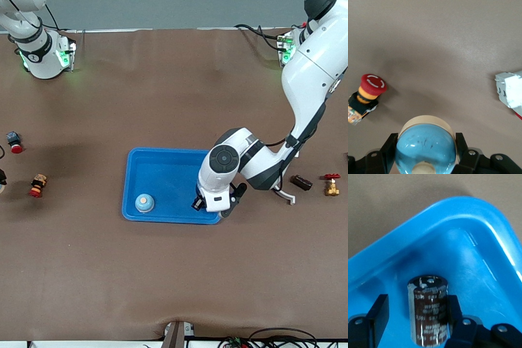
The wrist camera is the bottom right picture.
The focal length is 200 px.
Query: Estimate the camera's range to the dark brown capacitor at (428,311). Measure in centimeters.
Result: Roughly 13.4 centimeters from the viewpoint.
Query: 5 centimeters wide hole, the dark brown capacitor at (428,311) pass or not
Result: yes
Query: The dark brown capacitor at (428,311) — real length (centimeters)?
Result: 5.2 centimeters, roughly.
